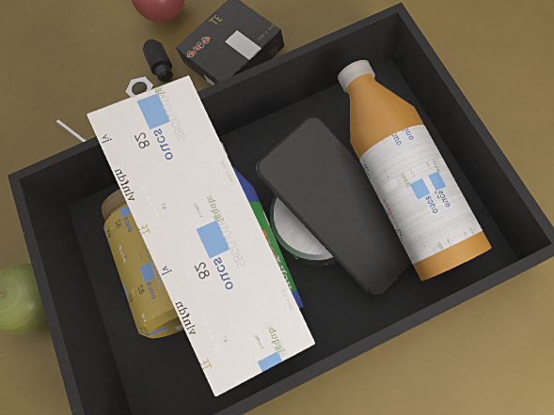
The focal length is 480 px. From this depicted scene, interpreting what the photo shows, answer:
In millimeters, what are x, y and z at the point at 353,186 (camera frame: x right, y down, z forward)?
(65, -18, 403)

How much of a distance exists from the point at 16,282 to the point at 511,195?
1.361 ft

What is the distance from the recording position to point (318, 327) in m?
0.420

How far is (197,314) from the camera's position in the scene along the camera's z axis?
0.308 meters

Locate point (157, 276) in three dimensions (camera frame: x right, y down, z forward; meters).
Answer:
(-0.093, 0.054, 0.385)

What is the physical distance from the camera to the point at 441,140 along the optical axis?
456 millimetres

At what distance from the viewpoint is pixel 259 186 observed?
0.470 m

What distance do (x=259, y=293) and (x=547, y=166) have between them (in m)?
0.313

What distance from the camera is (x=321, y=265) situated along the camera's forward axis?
0.429m

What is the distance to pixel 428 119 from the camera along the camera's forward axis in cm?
46.5

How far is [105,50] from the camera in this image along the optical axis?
1.813ft

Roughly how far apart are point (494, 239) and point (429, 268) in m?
0.105

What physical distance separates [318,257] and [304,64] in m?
0.180

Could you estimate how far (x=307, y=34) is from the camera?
0.521 meters

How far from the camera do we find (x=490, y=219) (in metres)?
0.425

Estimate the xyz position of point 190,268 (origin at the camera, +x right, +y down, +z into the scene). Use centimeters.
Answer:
(-5.5, 3.9, 31.1)

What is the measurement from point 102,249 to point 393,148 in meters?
0.293

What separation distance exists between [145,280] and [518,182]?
1.000 feet
